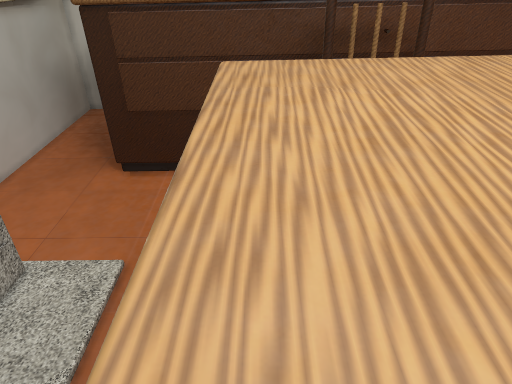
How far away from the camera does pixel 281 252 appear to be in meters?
0.293

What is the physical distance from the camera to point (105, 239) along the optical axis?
1561mm

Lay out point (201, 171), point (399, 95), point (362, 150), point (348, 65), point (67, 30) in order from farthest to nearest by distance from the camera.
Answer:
point (67, 30) > point (348, 65) > point (399, 95) > point (362, 150) > point (201, 171)

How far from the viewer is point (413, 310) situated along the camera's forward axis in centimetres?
24.1

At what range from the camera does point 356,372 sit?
0.205 metres

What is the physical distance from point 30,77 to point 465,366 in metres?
2.703

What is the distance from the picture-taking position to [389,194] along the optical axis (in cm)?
36.4

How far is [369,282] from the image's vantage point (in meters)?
0.263

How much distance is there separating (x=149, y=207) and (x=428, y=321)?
165.5cm

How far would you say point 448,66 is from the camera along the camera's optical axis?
82.3 cm

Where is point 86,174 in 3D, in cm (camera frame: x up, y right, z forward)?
(9.9, -95.6, 207.4)

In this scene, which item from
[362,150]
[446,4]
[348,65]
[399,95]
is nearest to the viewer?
[362,150]

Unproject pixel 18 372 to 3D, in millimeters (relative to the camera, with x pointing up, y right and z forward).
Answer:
(-497, -654, 1012)

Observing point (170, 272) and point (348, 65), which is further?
point (348, 65)

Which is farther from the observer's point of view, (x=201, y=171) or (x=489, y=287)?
(x=201, y=171)

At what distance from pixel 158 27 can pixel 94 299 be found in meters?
1.197

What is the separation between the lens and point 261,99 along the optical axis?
64.3cm

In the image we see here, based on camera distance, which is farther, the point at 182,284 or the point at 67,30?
the point at 67,30

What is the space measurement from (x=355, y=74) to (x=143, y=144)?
1449 mm

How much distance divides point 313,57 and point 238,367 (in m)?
1.722

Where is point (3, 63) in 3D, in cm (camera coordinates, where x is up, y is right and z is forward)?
(71.7, -140.8, 205.0)

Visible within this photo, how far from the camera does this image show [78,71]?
289.2 centimetres

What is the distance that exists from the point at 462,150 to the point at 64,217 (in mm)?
1711
